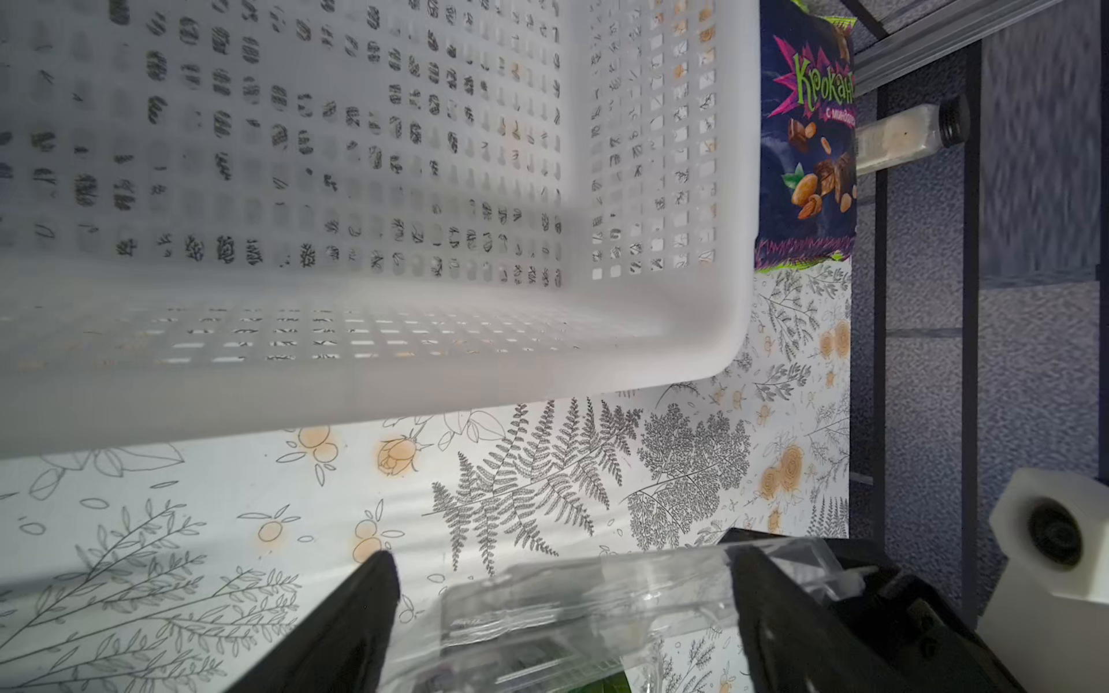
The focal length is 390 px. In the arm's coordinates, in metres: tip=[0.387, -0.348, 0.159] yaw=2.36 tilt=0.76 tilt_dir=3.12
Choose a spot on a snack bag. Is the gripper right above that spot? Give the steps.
Snack bag: at (806, 179)
Going straight down, the gripper lands at: (415, 452)
Gap right in the image ~ 0.310 m
Gap up in the image ~ 0.190 m
Image right, in the arm's axes = (cos(yaw), sin(yaw)) = (cos(2.36), sin(2.36)) = (-0.710, 0.704)
Image up, in the arm's axes = (-sin(yaw), cos(yaw)) = (-0.704, -0.710)
Move = gap right * image right + gap up * image up = 0.310 * (-0.710, 0.704) + 0.190 * (-0.704, -0.710) = (-0.354, 0.083) m
Target = tip + move = (0.387, -0.348) + (-0.354, 0.083) = (0.033, -0.265) m
Distance to move = sqrt((-0.354)**2 + 0.083**2) = 0.364 m
Lined up (within 0.02 m)? 0.364 >= 0.02, so no
